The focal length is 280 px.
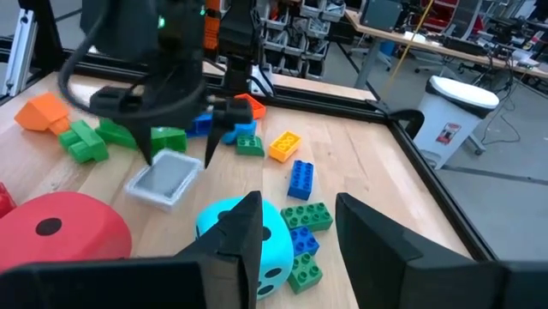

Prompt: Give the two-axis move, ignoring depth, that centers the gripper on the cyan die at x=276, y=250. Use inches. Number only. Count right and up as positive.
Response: (-0.4, -4.2)

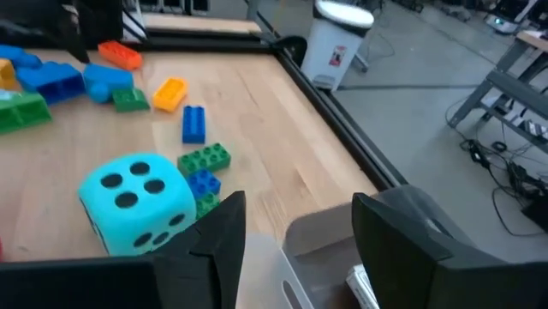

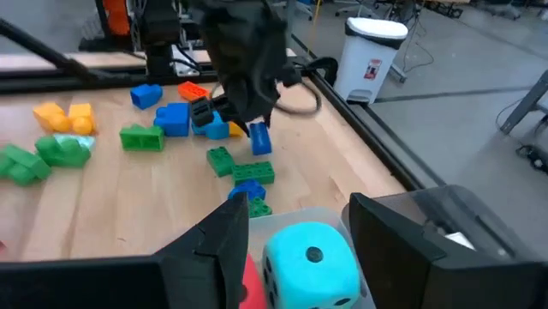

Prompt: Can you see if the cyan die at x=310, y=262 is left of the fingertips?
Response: No

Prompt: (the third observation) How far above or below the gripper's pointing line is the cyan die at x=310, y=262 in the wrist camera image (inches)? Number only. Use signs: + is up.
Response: -5.0

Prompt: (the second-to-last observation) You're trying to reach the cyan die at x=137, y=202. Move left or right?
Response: left

